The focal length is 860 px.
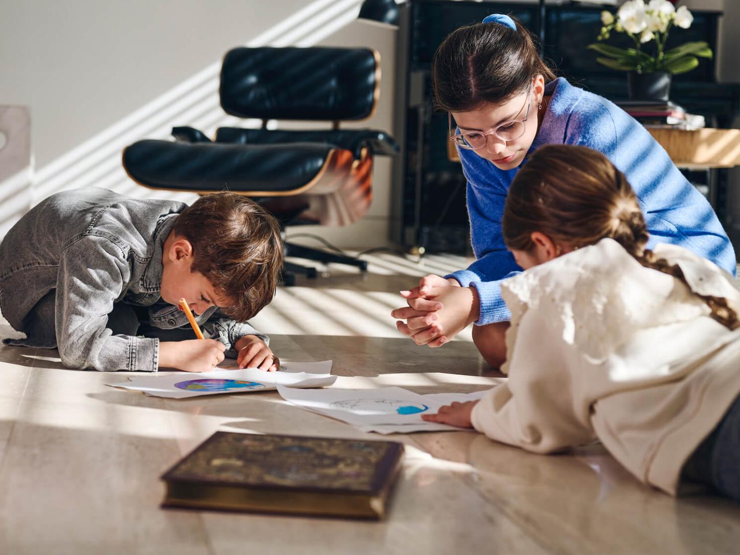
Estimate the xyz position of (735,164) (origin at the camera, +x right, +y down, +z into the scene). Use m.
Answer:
(1.01, -0.31, 2.44)

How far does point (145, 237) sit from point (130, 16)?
297cm

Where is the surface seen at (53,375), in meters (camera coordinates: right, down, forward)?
(-0.49, 0.15, 1.31)

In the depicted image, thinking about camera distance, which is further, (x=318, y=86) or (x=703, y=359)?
(x=318, y=86)

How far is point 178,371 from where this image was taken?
140cm

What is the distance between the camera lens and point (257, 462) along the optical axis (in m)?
0.77

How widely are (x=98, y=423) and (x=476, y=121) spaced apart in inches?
27.5

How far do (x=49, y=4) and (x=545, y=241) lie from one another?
3.58 metres

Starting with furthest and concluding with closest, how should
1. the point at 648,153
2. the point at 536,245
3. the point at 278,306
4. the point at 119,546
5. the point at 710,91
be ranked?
the point at 710,91 > the point at 278,306 > the point at 648,153 > the point at 536,245 > the point at 119,546

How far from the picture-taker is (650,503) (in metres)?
0.82

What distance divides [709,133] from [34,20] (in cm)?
299

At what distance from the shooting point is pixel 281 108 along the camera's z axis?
3.12m

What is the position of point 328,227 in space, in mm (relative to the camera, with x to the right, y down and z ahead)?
(-214, -253, 4374)

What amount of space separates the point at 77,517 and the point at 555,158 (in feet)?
1.98

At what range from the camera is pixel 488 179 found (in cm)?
159

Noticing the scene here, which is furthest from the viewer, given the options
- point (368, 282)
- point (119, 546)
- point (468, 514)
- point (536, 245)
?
point (368, 282)

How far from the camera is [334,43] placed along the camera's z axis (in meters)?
4.23

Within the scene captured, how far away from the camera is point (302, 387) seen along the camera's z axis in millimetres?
1277

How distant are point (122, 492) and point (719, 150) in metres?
2.06

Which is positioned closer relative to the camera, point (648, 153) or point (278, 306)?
point (648, 153)

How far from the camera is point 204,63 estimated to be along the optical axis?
13.4 feet

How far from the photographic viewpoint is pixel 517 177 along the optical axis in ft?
3.22
